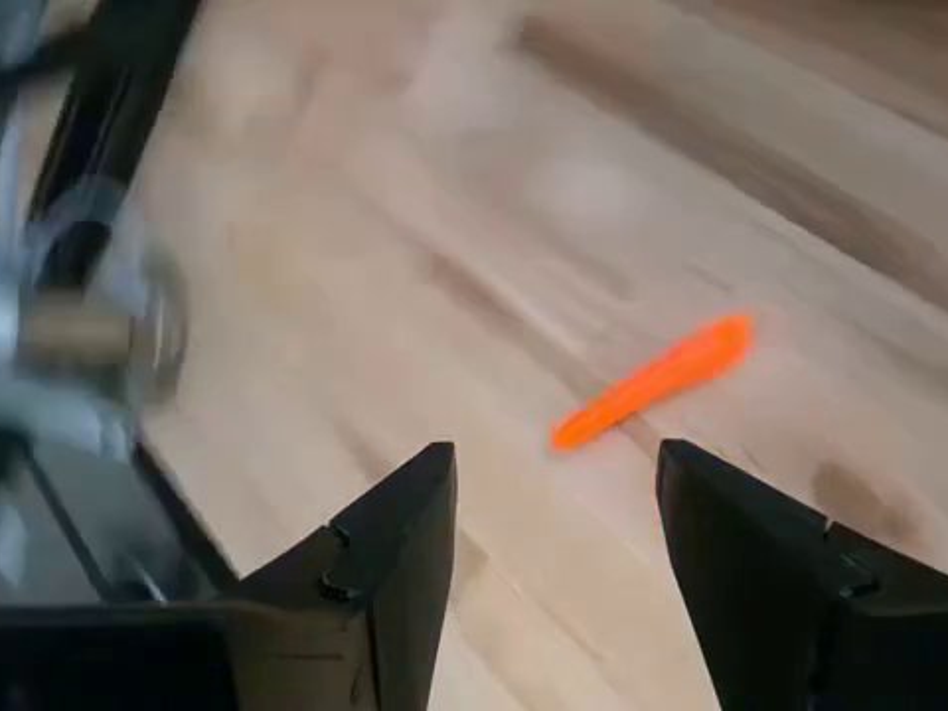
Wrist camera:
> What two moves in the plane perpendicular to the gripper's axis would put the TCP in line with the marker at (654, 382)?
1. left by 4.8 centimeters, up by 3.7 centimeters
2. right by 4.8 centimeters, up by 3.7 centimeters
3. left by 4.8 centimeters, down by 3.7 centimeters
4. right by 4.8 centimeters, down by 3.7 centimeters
4. right by 4.8 centimeters, down by 3.7 centimeters
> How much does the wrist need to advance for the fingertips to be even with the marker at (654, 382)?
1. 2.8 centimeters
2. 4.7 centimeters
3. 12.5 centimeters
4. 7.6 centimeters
3. 12.5 centimeters
